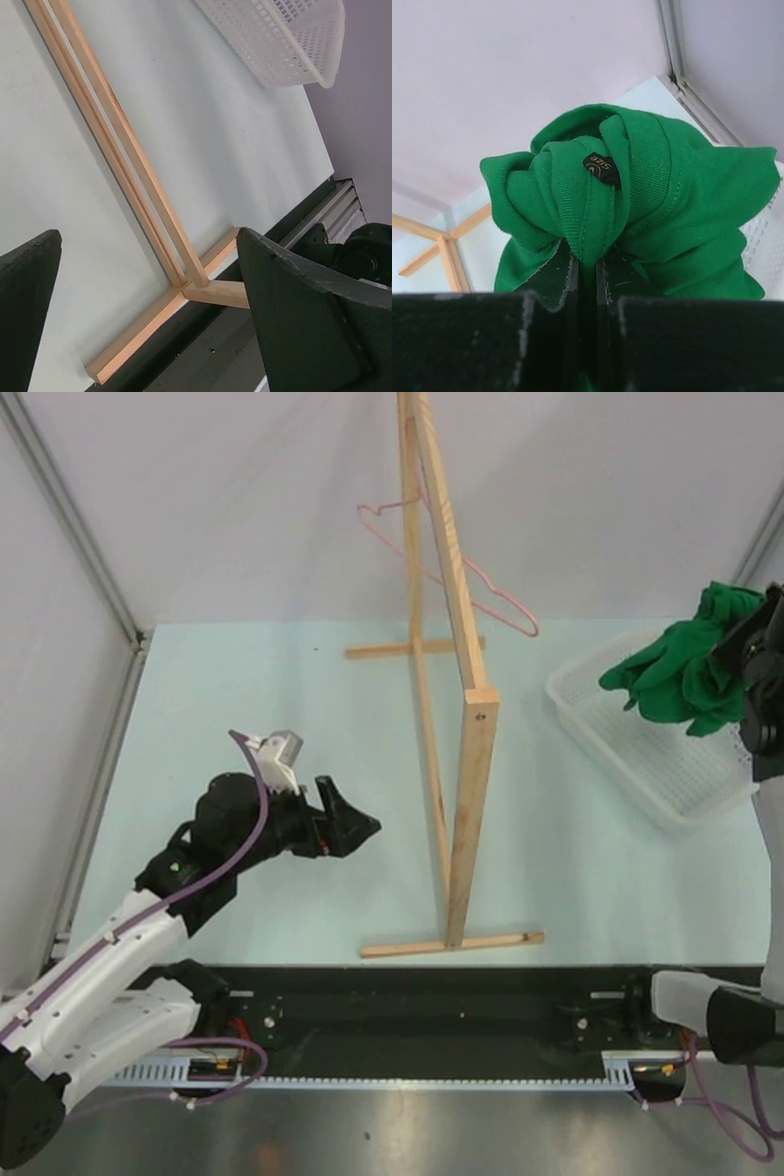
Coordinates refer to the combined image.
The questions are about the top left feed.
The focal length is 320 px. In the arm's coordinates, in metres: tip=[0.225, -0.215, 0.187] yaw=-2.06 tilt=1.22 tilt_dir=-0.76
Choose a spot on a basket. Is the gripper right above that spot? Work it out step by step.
Basket: at (272, 41)
Spot straight below the gripper: (35, 257)
Error right in the image ≈ 0.296 m
Error up in the image ≈ 0.323 m
Image right, in the arm's axes = (cos(yaw), sin(yaw)) = (cos(-2.06), sin(-2.06)) = (-0.470, -0.883)
Image up, in the arm's axes = (-sin(yaw), cos(yaw)) = (0.883, -0.470)
Move = error right × image right + error up × image up = 0.296 × (-0.470, -0.883) + 0.323 × (0.883, -0.470) = (0.146, -0.413) m
Target = tip + move = (0.225, -0.215) + (0.146, -0.413) = (0.371, -0.628) m
Distance to move = √(0.146² + (-0.413)²) = 0.438 m
Lined up (within 0.02 m)? 0.438 ≥ 0.02, so no
